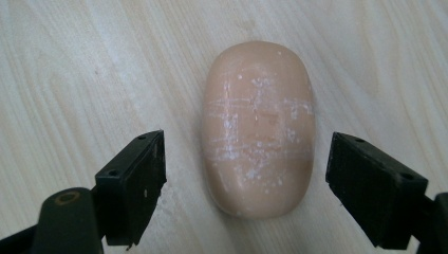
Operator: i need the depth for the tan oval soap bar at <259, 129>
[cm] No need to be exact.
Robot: 11
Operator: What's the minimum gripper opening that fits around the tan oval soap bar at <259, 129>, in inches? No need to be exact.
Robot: 2
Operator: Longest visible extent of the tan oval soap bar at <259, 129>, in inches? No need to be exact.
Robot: 4
